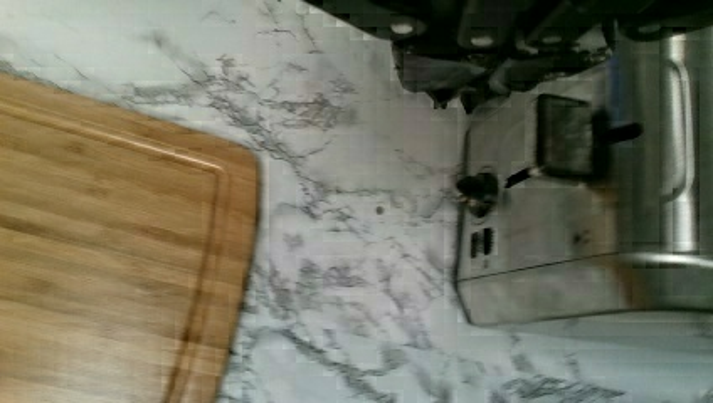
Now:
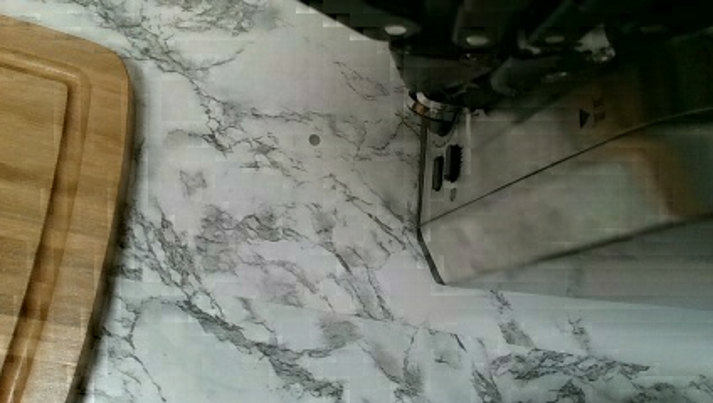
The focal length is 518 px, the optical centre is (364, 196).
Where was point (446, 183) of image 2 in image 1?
[480, 255]
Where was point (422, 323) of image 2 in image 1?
[454, 352]
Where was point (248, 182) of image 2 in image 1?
[331, 242]
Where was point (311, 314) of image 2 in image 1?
[374, 343]
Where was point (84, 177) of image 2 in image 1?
[227, 241]
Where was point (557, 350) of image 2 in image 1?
[554, 376]
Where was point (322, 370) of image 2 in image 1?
[380, 385]
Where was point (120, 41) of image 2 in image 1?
[243, 135]
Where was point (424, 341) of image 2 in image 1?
[455, 367]
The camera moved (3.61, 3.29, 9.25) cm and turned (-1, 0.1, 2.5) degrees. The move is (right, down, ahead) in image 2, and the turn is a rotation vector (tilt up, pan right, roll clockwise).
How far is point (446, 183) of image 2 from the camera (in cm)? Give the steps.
In image 1: (480, 255)
Lens distortion: small
With the camera's turn undone = (480, 255) rotated by (1, -0.1, -2.5) degrees = (481, 241)
Shift in y = 241 - 183 = 58 px
Pixels from centre = 241 - 196 = 45 px
Depth = (focal length * move down - pixels from centre * move ahead) / shift = (518 * 3.29 - 45 * 9.25) / 58 = (1704.22 - 416.25) / 58 = 1287.97 / 58 = 22.2 cm
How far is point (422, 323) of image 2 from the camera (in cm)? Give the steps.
In image 1: (454, 352)
Lens distortion: small
With the camera's turn undone = (454, 352) rotated by (1, -0.1, -2.5) degrees = (459, 338)
Shift in x = 459 - 422 = 37 px
Pixels from centre = 459 - 364 = 95 px
Depth = (focal length * move right - pixels from centre * move ahead) / shift = (518 * 3.61 - 95 * 9.25) / 37 = (1869.98 - 878.75) / 37 = 991.23 / 37 = 26.8 cm
